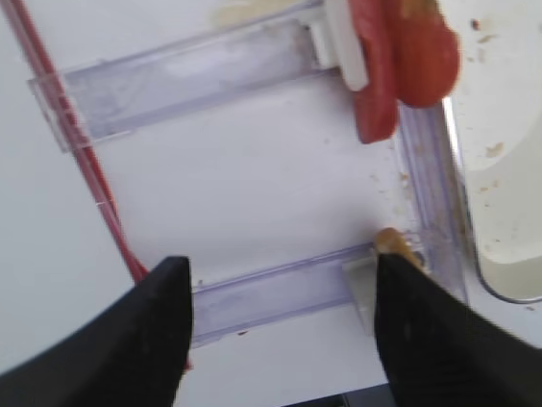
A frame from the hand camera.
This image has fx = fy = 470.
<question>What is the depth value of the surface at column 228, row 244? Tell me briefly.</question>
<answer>Close to 27.1 cm.</answer>
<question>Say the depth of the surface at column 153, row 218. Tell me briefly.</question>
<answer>The depth is 26.4 cm.</answer>
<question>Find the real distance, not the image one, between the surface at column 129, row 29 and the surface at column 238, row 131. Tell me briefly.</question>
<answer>Looks like 7.1 cm.</answer>
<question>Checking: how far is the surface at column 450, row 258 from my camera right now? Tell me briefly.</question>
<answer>I'd say 27.3 cm.</answer>
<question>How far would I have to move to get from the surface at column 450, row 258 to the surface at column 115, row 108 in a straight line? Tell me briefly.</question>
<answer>approx 20.2 cm</answer>
